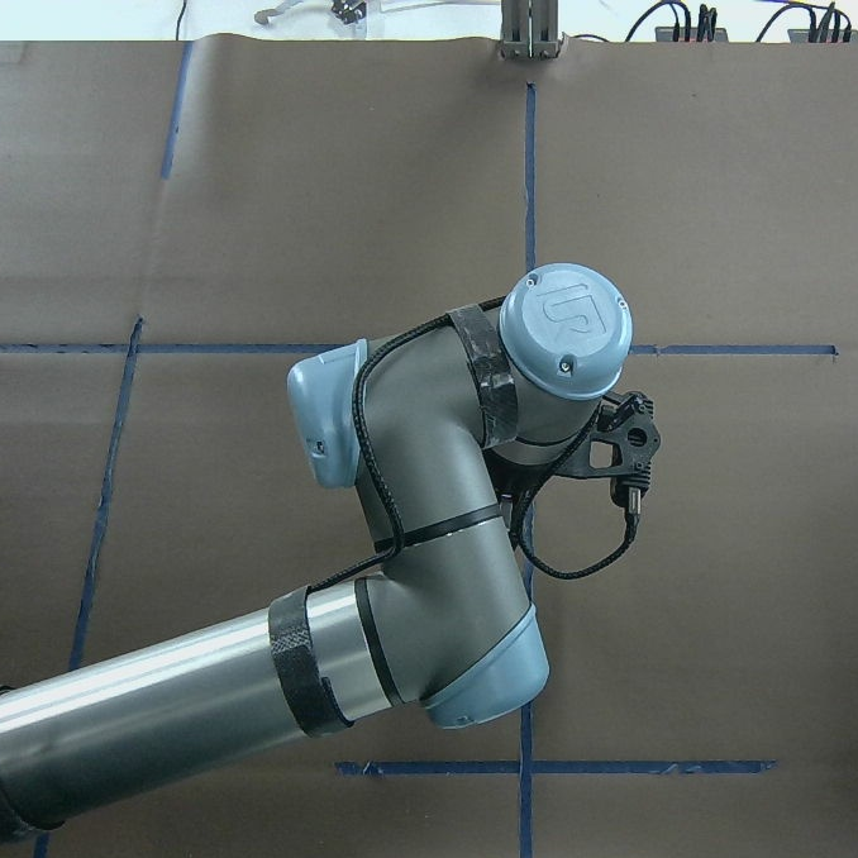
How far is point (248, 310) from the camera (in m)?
0.913
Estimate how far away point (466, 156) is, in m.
0.981
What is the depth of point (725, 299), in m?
0.925
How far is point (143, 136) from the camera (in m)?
0.984
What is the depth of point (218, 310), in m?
0.906
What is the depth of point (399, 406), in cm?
47.8
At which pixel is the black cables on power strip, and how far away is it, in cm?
(837, 28), 112.9 cm
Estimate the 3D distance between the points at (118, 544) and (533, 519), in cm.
38.6
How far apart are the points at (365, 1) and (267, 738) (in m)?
1.048
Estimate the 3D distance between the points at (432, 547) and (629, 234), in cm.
57.3
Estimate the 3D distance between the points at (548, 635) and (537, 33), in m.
0.670
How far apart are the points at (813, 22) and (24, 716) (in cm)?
113.6
